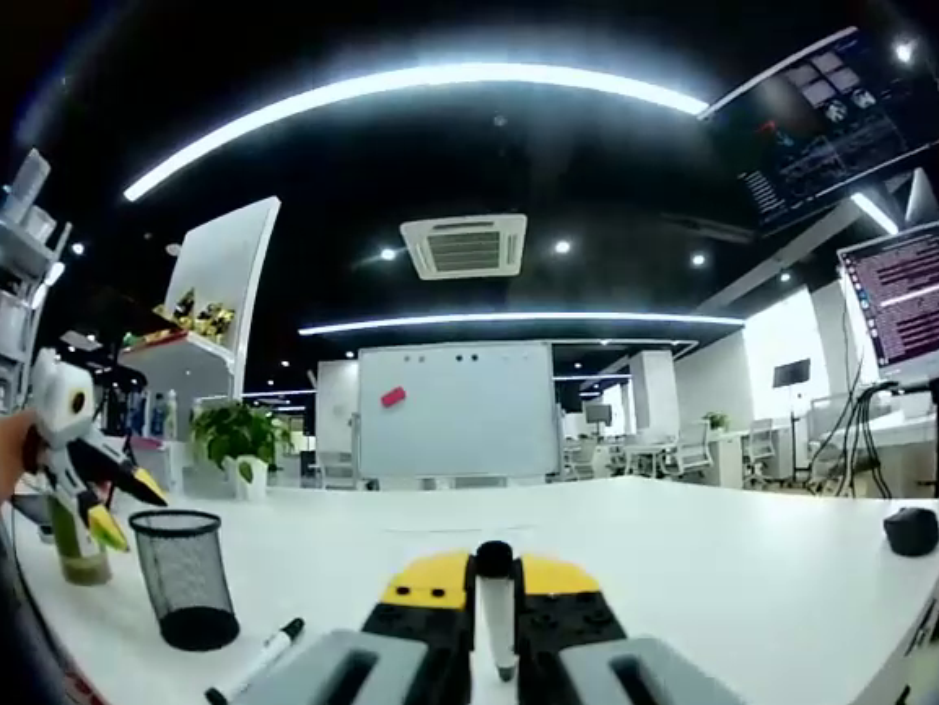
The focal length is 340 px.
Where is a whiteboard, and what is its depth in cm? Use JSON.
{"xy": [476, 414], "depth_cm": 148.2}
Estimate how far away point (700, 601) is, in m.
0.213
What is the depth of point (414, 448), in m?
1.447
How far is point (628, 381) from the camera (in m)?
6.534
